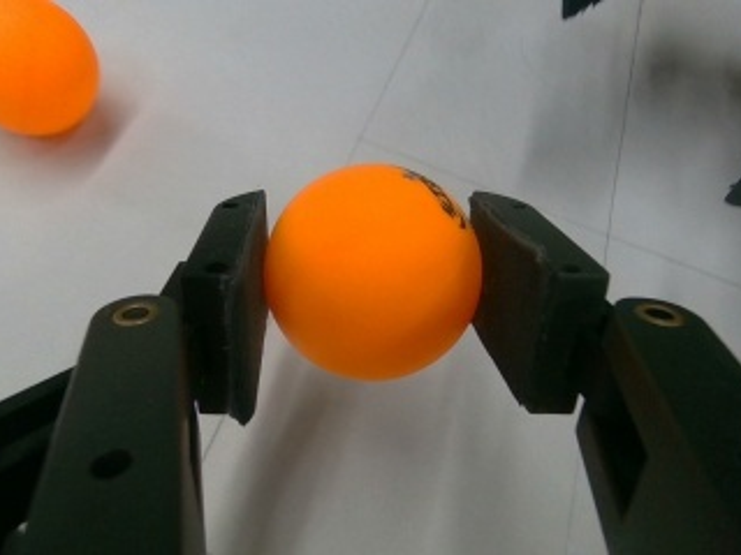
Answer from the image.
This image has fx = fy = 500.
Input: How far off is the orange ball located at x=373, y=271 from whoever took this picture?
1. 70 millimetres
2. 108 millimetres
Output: 1.
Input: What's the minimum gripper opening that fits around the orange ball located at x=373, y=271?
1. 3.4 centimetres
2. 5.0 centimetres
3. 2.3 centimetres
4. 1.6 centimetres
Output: 1.
